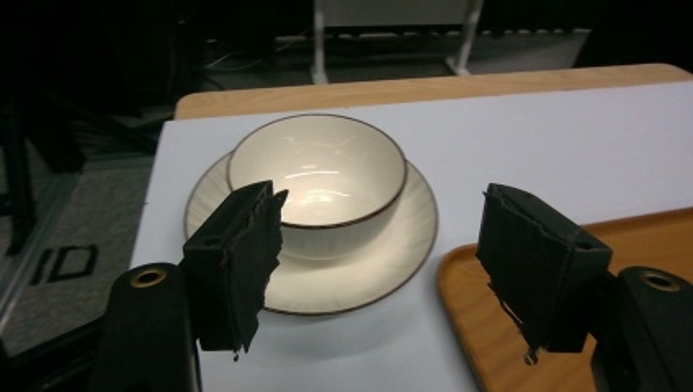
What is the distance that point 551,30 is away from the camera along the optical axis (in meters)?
2.305

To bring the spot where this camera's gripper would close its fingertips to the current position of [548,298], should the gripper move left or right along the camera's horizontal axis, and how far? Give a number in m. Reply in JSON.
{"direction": "right", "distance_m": 0.032}

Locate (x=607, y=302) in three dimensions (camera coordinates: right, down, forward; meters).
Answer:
(0.049, 0.020, 0.066)

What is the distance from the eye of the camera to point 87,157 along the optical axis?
1.260 m

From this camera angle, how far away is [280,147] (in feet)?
0.884

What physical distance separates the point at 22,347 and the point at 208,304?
1.071 meters

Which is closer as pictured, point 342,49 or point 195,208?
point 195,208

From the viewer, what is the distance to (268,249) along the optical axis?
0.305ft

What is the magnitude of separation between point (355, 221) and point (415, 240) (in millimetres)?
78

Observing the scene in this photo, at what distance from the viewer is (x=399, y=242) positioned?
265 mm

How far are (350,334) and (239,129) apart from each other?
0.811ft

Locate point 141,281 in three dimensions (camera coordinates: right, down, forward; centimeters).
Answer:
(-4.0, 1.6, 6.8)

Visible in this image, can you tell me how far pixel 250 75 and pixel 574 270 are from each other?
183.7cm

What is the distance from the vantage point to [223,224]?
3.06 inches

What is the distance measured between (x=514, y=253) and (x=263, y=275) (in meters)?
0.062

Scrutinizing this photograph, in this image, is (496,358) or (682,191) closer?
(496,358)

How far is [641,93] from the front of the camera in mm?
481

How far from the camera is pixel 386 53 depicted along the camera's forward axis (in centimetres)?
195.8

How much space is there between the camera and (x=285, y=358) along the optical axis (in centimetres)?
21.1

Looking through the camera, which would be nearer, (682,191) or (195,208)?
(195,208)

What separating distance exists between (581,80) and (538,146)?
0.255m

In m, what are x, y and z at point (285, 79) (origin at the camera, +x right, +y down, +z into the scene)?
(-0.298, -0.568, 1.718)

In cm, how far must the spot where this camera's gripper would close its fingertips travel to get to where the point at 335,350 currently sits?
13.5

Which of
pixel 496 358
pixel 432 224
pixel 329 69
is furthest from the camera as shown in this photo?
pixel 329 69

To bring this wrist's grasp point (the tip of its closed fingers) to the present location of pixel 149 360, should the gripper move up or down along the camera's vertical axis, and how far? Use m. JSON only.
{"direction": "down", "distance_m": 0.016}

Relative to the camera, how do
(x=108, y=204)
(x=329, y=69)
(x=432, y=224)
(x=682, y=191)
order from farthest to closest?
(x=329, y=69) → (x=108, y=204) → (x=682, y=191) → (x=432, y=224)

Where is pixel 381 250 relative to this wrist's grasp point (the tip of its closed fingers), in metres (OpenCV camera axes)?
(0.016, 0.033, 0.149)
